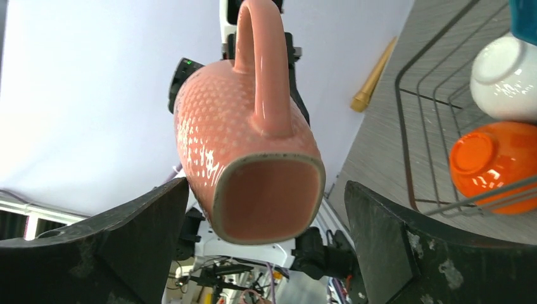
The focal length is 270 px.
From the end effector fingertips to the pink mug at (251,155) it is 4.8 cm.
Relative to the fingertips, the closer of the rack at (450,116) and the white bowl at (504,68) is the white bowl.
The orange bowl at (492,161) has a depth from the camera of 29.0 cm.
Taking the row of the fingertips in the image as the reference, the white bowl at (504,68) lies above it.
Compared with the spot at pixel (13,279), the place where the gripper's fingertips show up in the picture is higher.
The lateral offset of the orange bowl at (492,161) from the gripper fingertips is 24.2 cm right.
